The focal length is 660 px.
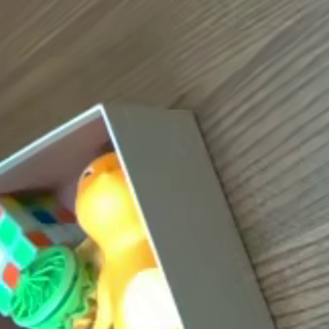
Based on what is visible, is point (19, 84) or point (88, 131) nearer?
point (88, 131)

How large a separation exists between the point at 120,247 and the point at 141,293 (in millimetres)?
35

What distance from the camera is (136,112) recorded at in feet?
1.294

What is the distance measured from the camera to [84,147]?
0.431 meters

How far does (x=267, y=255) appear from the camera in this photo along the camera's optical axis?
41.5 centimetres

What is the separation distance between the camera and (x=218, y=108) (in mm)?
435

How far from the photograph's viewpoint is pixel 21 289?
424 mm

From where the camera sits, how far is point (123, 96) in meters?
0.481

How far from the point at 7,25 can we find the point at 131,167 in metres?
0.236

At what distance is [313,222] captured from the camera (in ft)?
1.300

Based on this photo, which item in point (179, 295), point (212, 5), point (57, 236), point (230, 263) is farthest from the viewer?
point (57, 236)

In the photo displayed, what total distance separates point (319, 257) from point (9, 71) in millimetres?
291

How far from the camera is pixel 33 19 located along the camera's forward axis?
53.1 centimetres

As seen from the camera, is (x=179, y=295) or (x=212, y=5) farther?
(x=212, y=5)

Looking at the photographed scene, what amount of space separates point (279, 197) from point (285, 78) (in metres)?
0.075

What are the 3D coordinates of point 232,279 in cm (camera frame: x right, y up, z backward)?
(4.2, -6.8, -39.7)

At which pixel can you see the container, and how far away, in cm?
[240,299], 39.5 cm

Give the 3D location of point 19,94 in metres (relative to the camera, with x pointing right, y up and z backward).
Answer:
(-0.108, 0.055, -0.539)
